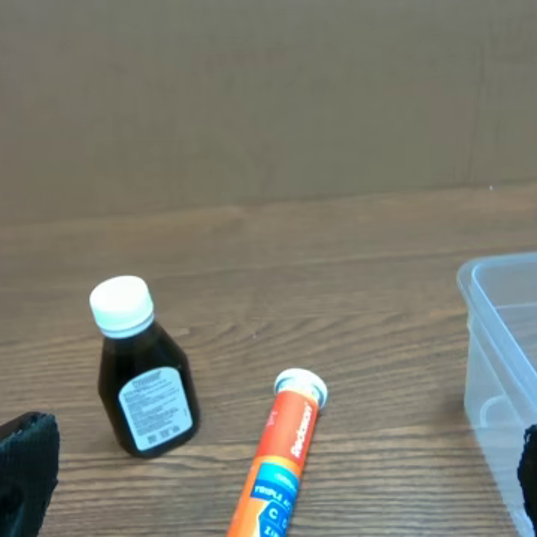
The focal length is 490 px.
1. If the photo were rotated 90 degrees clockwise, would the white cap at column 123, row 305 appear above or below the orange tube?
above
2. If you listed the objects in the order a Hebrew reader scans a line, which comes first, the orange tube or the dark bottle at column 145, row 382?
the orange tube
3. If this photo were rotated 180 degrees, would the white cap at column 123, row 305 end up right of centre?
yes
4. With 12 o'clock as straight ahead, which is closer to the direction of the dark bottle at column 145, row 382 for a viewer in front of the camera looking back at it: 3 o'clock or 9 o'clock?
3 o'clock
